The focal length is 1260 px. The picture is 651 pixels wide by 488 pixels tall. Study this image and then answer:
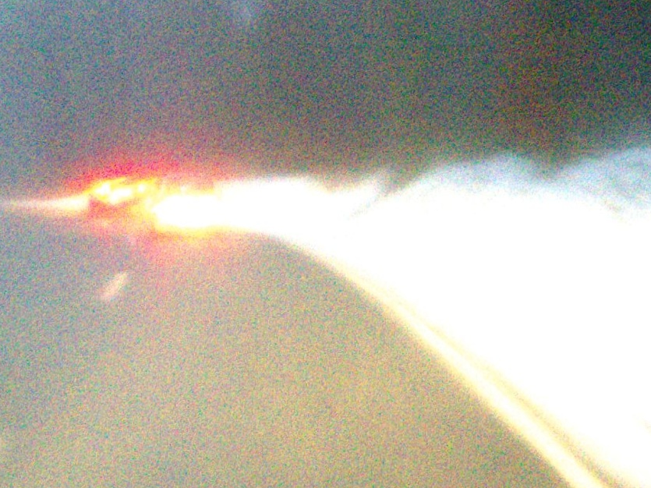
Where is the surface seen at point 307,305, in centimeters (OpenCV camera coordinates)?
(-20, 65, 1394)

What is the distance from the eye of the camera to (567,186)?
19961 mm

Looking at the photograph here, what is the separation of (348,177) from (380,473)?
38786 millimetres

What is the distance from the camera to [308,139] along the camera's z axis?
4841 centimetres

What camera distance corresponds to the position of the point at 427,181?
30.9 metres

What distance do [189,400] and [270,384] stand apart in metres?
0.84

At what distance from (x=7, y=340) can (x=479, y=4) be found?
15.1 metres

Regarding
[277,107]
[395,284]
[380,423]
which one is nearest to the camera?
[380,423]

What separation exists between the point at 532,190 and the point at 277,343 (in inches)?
445

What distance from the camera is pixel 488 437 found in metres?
7.11

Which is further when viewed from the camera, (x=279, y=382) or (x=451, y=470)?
(x=279, y=382)

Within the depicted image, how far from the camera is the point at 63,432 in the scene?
23.6ft

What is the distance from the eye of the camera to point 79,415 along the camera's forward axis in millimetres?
7667

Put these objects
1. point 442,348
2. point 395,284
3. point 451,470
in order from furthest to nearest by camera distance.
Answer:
point 395,284 > point 442,348 > point 451,470

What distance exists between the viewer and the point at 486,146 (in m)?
29.4

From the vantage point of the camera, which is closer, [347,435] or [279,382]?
[347,435]

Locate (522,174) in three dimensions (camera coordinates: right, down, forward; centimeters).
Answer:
(369, -124, 2355)

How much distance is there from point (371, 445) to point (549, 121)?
1645 centimetres

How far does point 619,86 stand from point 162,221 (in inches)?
399

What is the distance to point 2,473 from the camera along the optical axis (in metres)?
6.30

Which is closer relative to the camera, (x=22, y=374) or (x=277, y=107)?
(x=22, y=374)

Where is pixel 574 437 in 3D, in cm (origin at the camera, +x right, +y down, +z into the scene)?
(138, 102, 707)

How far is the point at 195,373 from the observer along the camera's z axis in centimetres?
938
